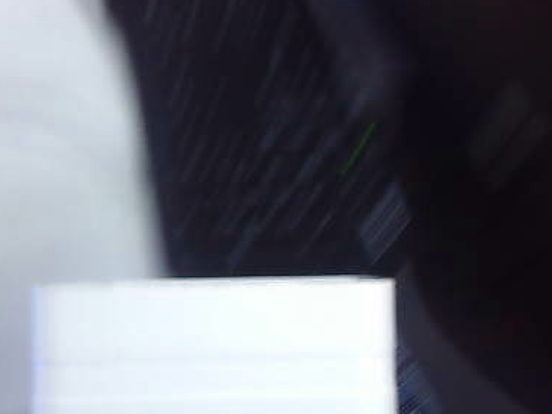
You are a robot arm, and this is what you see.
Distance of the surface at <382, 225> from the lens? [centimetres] ~38.2 cm
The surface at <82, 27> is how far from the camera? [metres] ~0.460 m
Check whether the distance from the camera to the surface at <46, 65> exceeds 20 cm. yes
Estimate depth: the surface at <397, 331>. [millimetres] ~394 mm
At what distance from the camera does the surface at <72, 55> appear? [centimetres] ~44.4 cm
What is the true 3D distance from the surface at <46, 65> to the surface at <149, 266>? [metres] ~0.154 m
